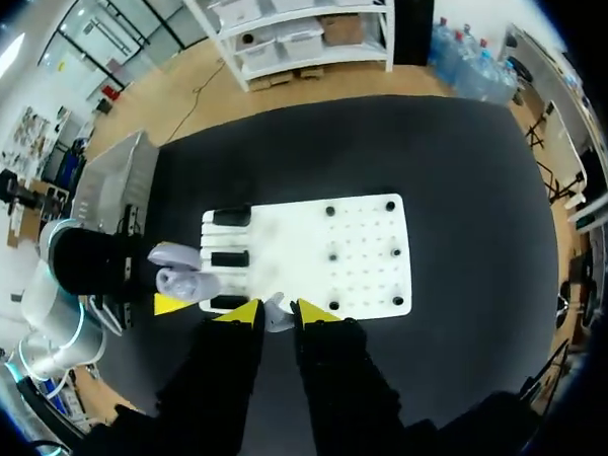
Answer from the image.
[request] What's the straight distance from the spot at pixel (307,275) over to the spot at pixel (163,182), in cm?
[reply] 34.4 cm
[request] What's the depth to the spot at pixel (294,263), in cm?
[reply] 27.5 cm
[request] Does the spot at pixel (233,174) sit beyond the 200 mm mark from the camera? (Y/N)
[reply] Y
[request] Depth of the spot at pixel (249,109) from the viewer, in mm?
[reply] 1377 mm
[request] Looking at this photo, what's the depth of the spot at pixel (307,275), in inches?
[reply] 10.6 in
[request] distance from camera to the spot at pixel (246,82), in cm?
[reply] 135.8 cm
